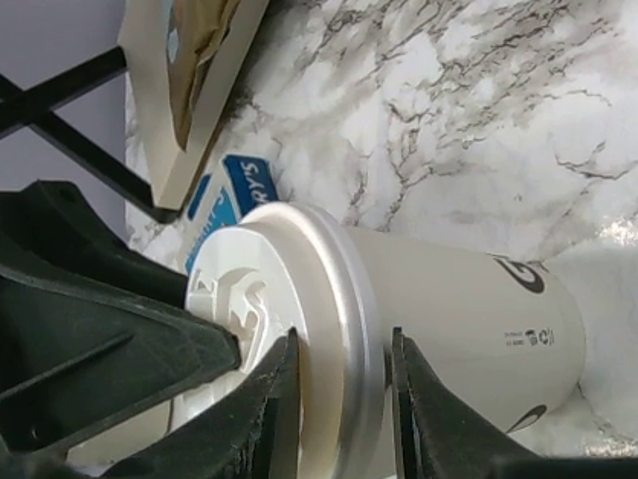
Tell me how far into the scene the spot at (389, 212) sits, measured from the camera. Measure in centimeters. 30.5
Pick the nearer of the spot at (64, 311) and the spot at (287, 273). spot at (287, 273)
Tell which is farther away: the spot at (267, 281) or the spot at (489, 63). spot at (489, 63)
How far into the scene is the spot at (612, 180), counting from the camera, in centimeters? 19.8
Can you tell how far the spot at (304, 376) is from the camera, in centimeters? 13.9
